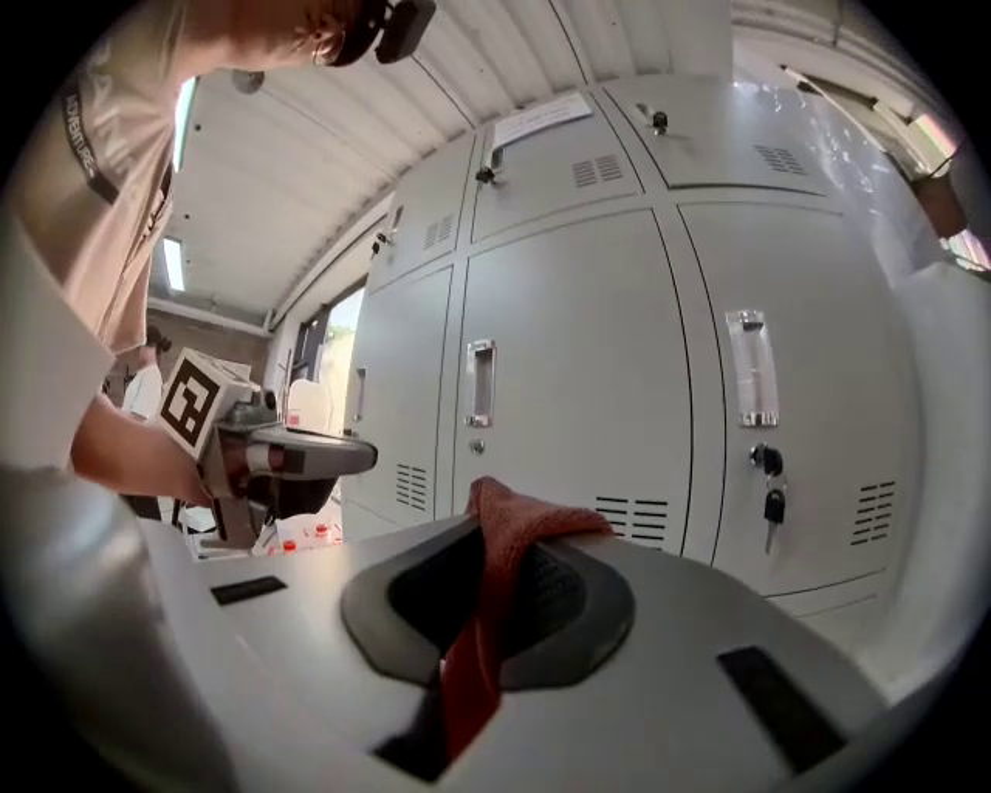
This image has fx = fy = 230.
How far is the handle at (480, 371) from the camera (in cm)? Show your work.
Real size: about 11.0 cm
Endpoints: (479, 426), (481, 340)
Size in the image = sqrt((481 - 479)^2 + (426 - 340)^2) = 86 px
Distance = focal length * real size / size in the image = 230 * 11.0 / 86 = 29.4 cm
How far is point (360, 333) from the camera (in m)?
0.468
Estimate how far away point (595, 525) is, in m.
0.085
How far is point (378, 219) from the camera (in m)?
1.491
